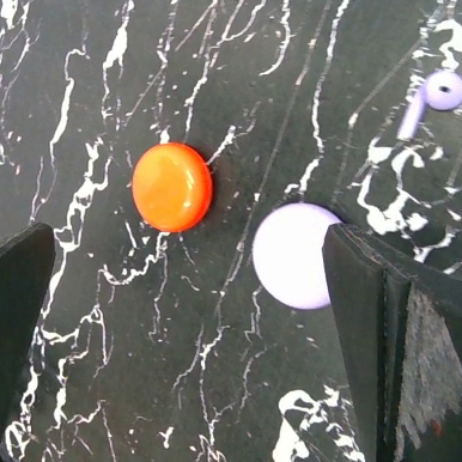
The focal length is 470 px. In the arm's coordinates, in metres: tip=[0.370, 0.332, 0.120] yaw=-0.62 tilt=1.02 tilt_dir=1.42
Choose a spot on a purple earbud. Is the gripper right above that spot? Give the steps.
Purple earbud: at (443, 91)
Where the gripper would land: (297, 213)
Error right in the picture ≈ 0.060 m
Error up in the picture ≈ 0.052 m
Picture right, in the arm's axes = (cos(yaw), sin(yaw)) = (cos(-0.62), sin(-0.62)) = (0.814, -0.581)
Picture up, in the arm's axes = (-sin(yaw), cos(yaw)) = (0.581, 0.814)
Move = error right × picture right + error up × picture up = 0.060 × (0.814, -0.581) + 0.052 × (0.581, 0.814) = (0.079, 0.007) m
New position = tip + move = (0.370, 0.332) + (0.079, 0.007) = (0.449, 0.339) m
Distance to move = √(0.079² + 0.007²) = 0.079 m
Lined up (within 0.02 m)? 0.079 ≥ 0.02, so no
